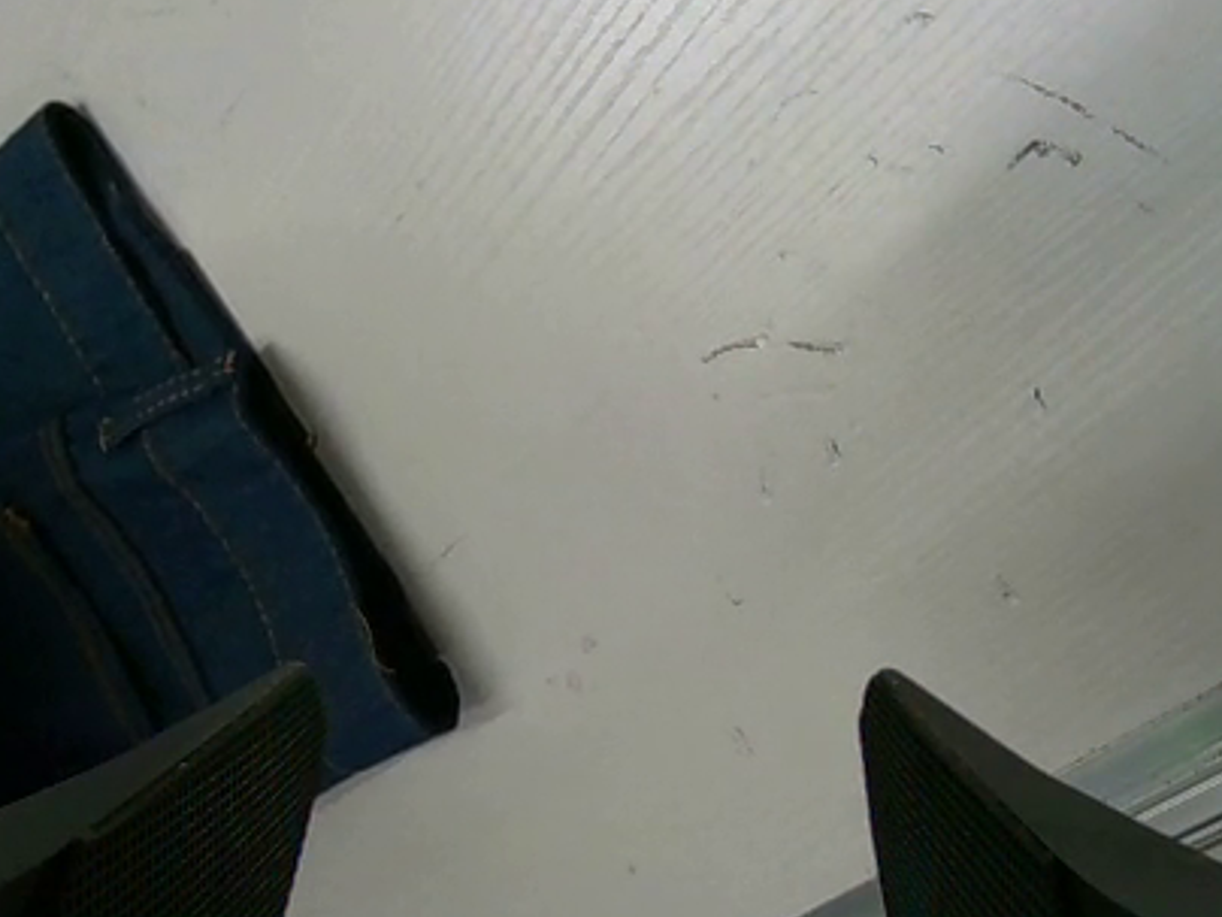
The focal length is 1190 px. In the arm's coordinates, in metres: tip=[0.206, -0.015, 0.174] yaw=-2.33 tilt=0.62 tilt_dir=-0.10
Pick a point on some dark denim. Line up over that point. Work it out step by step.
Dark denim: pixel (7, 516)
Going straight down, the gripper lands at: (883, 369)
Error right in the picture ≈ -0.301 m
Error up in the picture ≈ -0.085 m
Picture right, in the arm's axes = (cos(yaw), sin(yaw)) = (cos(-2.33), sin(-2.33)) = (-0.688, -0.725)
Picture up, in the arm's axes = (-sin(yaw), cos(yaw)) = (0.725, -0.688)
Move = error right × picture right + error up × picture up = -0.301 × (-0.688, -0.725) + (-0.085) × (0.725, -0.688) = (0.145, 0.277) m
New position = tip + move = (0.206, -0.015) + (0.145, 0.277) = (0.351, 0.262) m
Length of the move = √(0.145² + 0.277²) = 0.313 m
Lined up already (within 0.02 m)? 0.313 ≥ 0.02, so no
